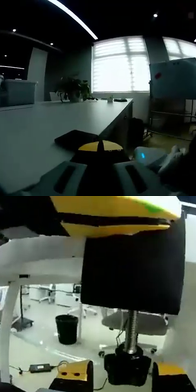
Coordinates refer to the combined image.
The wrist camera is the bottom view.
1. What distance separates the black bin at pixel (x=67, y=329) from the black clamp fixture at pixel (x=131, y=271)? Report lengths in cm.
131.9 centimetres
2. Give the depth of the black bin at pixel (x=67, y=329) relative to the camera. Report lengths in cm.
128.0 centimetres
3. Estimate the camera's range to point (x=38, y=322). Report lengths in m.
1.787 metres
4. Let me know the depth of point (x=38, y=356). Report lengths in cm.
97.7 centimetres
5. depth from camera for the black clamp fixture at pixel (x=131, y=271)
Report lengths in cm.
5.6 centimetres
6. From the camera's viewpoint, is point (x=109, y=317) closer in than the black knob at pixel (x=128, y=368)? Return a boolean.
false
